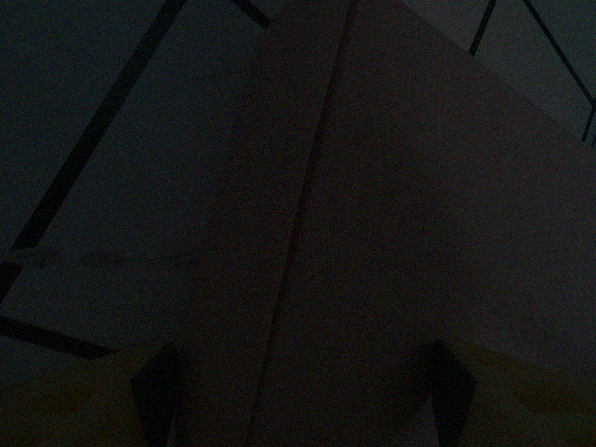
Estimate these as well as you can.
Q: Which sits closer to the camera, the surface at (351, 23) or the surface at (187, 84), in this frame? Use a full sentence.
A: Between the surface at (351, 23) and the surface at (187, 84), the lens is nearest to the surface at (351, 23).
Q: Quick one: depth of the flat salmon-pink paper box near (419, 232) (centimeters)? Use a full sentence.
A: The camera is separated from the flat salmon-pink paper box near (419, 232) by 8.8 centimeters.
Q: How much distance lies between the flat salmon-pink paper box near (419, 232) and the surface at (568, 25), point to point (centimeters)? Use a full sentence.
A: The distance from the flat salmon-pink paper box near (419, 232) to the surface at (568, 25) is 18.2 centimeters.
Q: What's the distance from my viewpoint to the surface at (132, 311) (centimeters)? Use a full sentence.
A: The surface at (132, 311) lies at roughly 9.3 centimeters from the camera.
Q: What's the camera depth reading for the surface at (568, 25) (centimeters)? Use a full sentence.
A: The image puts the surface at (568, 25) at a depth of 18.8 centimeters.
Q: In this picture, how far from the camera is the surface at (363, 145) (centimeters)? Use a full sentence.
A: In camera coordinates, the surface at (363, 145) has a depth of 8.0 centimeters.
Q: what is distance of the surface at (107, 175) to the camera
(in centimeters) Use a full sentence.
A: The surface at (107, 175) has a depth from the camera of 8.9 centimeters.
